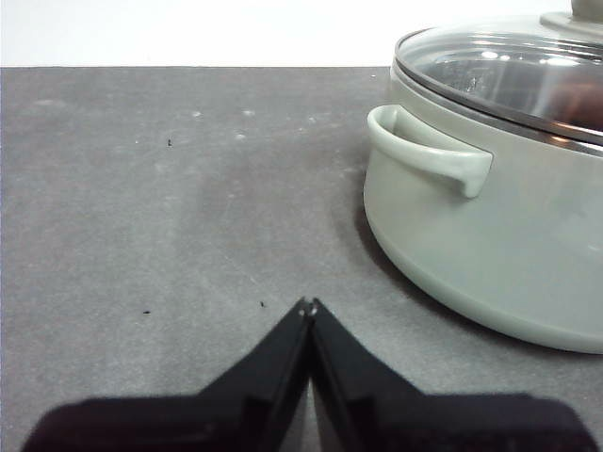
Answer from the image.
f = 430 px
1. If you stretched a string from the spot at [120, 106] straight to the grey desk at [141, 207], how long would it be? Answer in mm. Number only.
232
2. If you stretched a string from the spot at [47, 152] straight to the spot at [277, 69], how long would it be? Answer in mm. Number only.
383
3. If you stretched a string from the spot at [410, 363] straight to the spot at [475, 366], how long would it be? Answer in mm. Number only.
38
